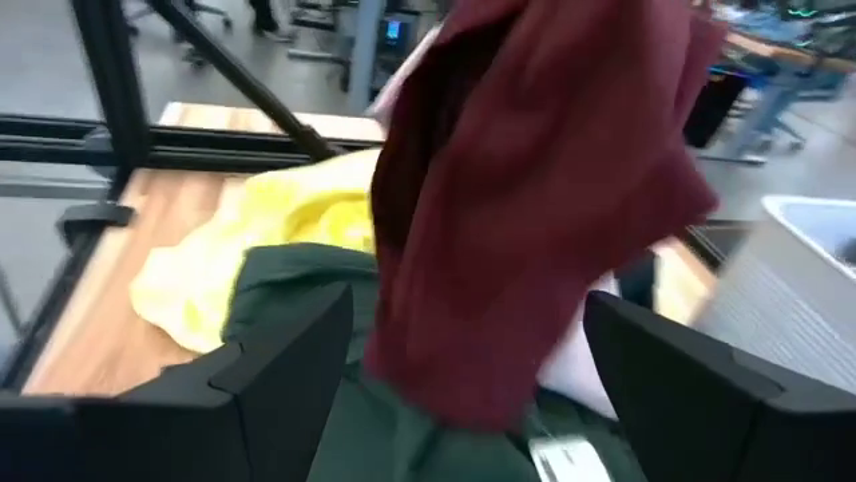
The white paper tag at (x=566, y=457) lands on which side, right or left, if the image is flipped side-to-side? left
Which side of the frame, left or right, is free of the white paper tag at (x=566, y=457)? left
